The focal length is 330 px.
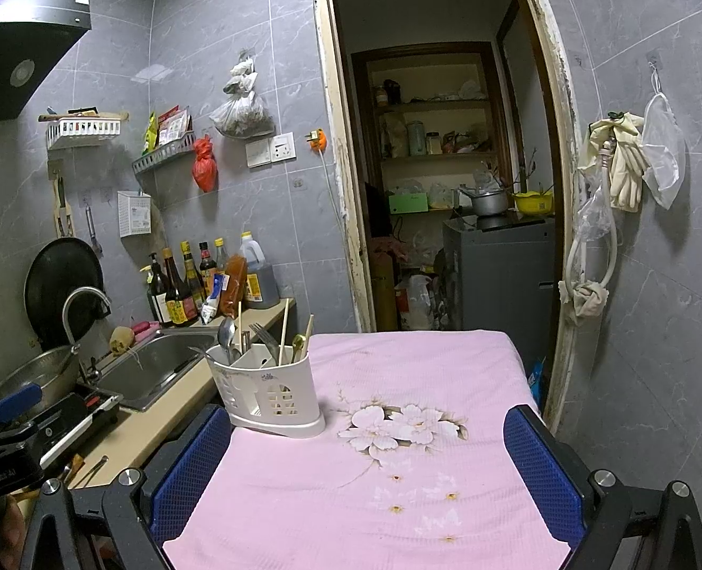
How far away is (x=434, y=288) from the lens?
6.554ft

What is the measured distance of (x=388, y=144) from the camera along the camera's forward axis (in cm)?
205.5

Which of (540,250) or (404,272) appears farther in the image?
(404,272)

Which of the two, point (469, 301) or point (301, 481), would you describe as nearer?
point (301, 481)

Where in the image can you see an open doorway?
(441, 169)

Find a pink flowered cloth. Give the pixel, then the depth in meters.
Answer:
(389, 487), 0.334 meters

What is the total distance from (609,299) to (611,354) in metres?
0.177

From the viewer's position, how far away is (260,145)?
959 mm

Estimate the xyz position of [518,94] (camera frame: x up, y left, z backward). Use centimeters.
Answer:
(115.6, -96.3, -149.4)

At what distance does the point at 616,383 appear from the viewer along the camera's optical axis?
72.1cm

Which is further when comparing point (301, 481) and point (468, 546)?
point (301, 481)

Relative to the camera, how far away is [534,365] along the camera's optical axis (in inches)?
51.97

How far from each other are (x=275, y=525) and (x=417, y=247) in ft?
6.732

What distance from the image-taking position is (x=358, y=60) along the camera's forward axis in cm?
186.3

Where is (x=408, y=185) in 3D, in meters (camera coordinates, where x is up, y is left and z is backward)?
(0.691, -0.389, -2.147)

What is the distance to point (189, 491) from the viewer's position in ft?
0.233

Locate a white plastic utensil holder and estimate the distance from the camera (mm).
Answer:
(270, 389), 432 mm

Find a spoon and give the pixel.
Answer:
(227, 334)

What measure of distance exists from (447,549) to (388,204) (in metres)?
1.986

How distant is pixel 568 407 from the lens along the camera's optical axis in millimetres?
979

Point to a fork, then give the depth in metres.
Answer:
(264, 336), 0.479 metres

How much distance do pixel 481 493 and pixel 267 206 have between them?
3.209 feet
